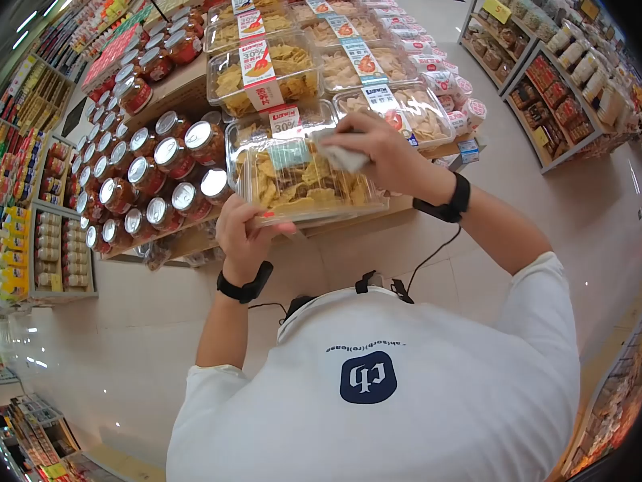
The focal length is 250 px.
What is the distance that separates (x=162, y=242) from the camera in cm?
106.1

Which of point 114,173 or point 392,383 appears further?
point 114,173

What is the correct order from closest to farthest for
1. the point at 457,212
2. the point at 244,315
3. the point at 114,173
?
the point at 457,212
the point at 244,315
the point at 114,173

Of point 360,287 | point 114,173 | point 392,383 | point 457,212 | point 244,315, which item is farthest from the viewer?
point 114,173

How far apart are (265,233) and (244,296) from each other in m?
0.110

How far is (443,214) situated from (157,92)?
2.740 ft

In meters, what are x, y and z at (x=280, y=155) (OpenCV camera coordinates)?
(-0.054, -0.116, 0.319)

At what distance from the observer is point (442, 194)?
0.935ft

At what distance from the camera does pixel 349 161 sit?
0.951 feet

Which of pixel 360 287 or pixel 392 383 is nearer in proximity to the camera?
pixel 392 383

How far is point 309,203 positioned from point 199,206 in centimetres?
44.8

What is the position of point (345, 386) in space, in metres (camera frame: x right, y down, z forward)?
(0.026, 0.145, 0.215)

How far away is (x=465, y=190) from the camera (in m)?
0.277

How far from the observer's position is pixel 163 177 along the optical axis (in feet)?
2.018

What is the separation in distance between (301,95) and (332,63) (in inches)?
7.14

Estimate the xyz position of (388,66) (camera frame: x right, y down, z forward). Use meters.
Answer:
(0.226, -0.557, 0.625)

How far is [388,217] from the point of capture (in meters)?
1.366

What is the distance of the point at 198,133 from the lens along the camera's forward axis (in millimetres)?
549

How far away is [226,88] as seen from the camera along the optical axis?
51.8 centimetres

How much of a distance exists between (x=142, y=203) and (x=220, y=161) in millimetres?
332

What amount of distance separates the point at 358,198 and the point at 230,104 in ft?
1.488

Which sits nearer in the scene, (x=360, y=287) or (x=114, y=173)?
(x=360, y=287)

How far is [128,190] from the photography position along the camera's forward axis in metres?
0.609
